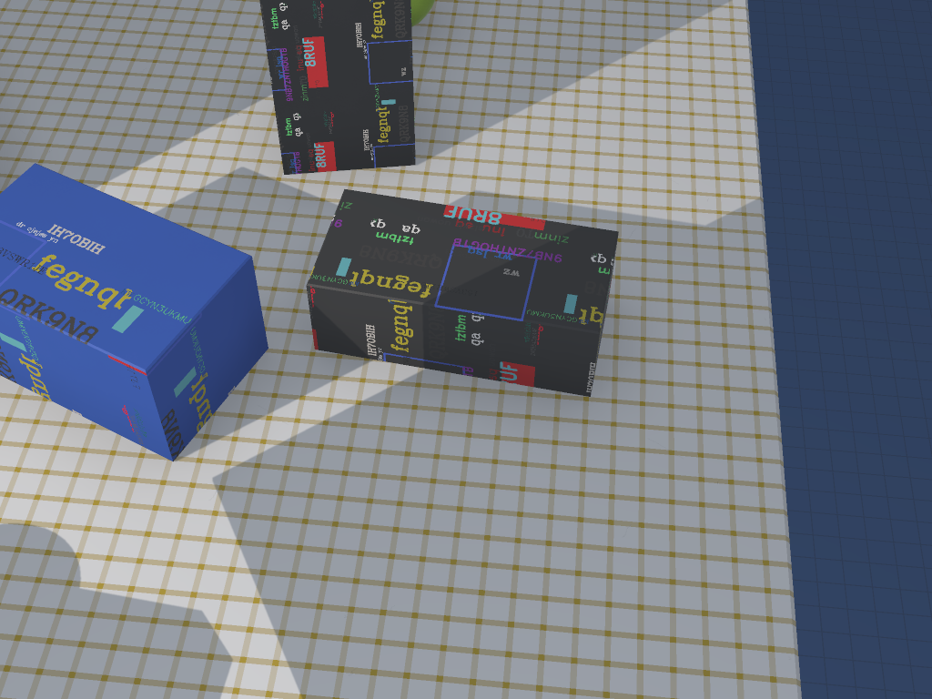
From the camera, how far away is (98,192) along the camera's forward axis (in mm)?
571

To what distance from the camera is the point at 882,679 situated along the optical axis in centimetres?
121.0

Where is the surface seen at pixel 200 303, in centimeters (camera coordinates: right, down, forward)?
(-11.3, -2.0, 52.8)

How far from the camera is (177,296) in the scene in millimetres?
531

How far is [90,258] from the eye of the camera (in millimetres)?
544

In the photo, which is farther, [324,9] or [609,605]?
[324,9]

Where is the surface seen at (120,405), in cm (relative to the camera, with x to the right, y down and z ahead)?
(-15.0, 2.4, 54.0)

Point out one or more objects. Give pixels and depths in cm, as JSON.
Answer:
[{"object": "box", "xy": [122, 311], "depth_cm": 52.5}]

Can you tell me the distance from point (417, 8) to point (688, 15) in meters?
0.172

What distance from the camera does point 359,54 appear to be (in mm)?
619

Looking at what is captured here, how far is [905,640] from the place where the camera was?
4.057 ft

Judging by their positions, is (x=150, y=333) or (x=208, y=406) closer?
(x=150, y=333)

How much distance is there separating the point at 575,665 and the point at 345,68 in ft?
1.032

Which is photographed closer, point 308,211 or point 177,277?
point 177,277

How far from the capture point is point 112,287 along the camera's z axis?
1.751 ft

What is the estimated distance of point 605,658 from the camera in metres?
0.498

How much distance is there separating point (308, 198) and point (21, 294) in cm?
17.9

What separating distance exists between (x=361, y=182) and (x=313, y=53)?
83 mm
